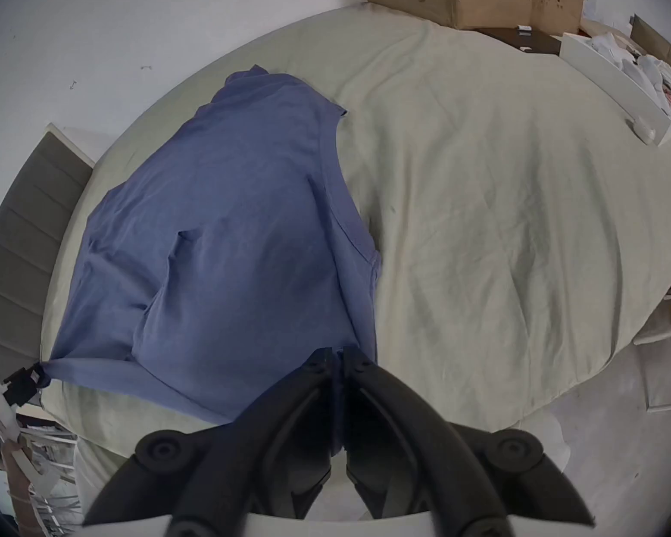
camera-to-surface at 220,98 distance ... 33.7 cm
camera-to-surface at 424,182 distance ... 19.4 cm
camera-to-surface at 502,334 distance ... 13.7 cm
